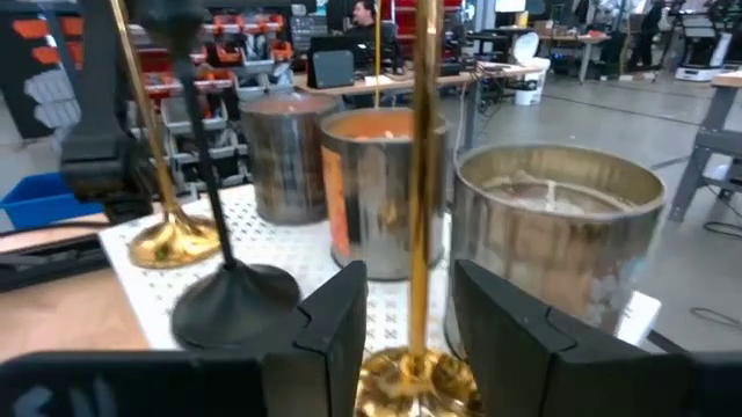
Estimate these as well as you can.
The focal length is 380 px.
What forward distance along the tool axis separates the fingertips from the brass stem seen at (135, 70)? 0.137m
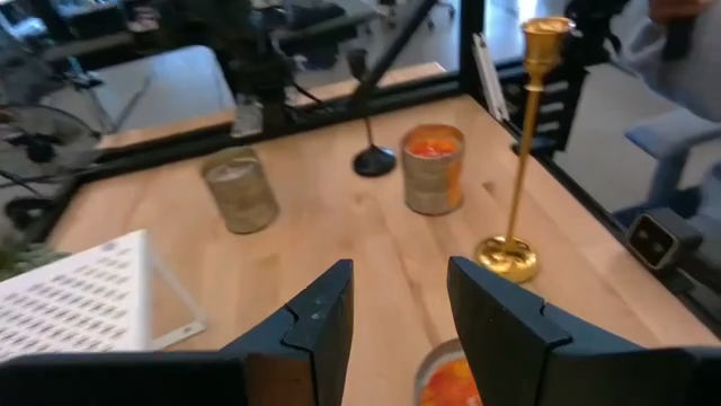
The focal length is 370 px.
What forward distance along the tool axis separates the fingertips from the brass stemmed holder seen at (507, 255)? 0.251m
